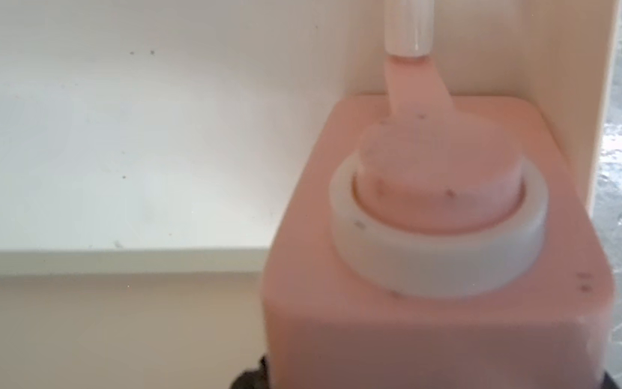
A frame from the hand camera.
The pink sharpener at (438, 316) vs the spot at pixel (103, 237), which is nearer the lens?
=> the pink sharpener at (438, 316)
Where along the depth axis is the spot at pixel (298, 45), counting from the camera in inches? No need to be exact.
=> ~5 inches
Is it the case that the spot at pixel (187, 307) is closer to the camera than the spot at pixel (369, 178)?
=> no
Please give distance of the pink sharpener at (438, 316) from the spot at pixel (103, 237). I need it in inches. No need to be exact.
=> ~5 inches
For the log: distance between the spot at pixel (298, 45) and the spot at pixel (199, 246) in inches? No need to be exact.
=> ~3 inches
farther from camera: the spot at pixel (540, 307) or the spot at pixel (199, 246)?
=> the spot at pixel (199, 246)
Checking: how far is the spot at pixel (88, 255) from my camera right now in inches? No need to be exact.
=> ~7 inches
